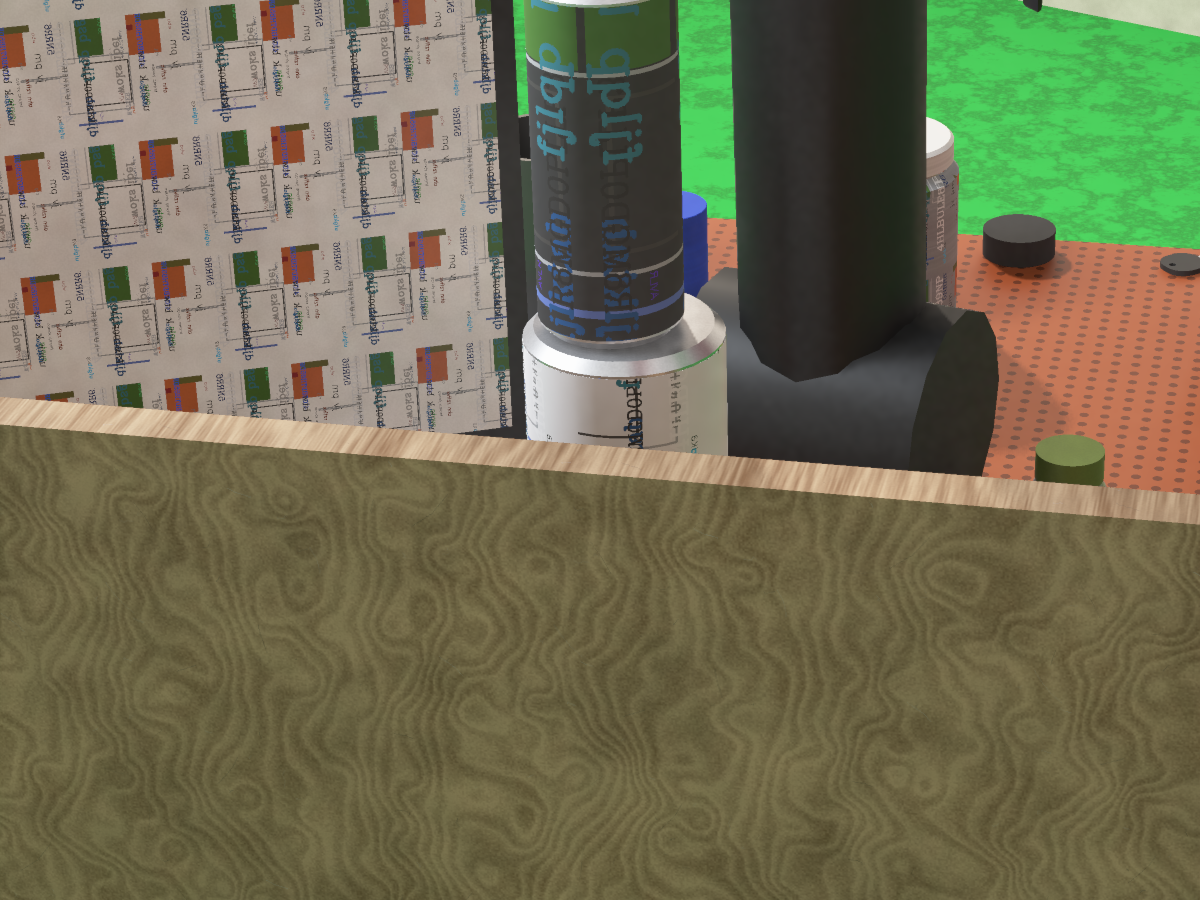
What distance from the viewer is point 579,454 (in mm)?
1029

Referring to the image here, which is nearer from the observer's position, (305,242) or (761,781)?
(761,781)

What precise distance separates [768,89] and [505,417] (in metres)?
0.178

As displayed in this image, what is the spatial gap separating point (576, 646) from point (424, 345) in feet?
0.873

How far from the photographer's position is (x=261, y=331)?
126.3cm

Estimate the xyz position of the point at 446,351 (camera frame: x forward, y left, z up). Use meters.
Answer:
(1.286, 0.064, 0.041)

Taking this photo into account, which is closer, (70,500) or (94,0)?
(70,500)

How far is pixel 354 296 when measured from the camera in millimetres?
1265

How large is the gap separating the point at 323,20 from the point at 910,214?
10.23 inches

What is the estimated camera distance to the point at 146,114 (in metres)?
1.211

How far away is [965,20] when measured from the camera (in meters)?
4.441

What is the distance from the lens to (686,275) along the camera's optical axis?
1643 millimetres

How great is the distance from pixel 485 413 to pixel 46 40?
0.804 ft

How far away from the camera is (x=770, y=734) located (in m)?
1.046

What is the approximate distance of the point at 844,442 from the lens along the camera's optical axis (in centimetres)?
130.7

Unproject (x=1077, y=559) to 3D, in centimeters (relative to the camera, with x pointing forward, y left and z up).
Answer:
(98.8, -15.2, -3.5)

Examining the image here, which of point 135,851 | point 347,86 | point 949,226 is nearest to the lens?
point 135,851

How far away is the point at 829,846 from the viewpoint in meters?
1.062

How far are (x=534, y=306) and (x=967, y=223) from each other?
2.146 meters

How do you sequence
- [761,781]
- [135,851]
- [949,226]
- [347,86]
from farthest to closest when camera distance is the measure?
[949,226] > [347,86] > [135,851] > [761,781]

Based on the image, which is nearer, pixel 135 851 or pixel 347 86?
pixel 135 851

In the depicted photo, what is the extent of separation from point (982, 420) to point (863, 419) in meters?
0.091

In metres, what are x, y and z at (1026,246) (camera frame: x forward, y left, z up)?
(1.765, -0.243, 0.116)
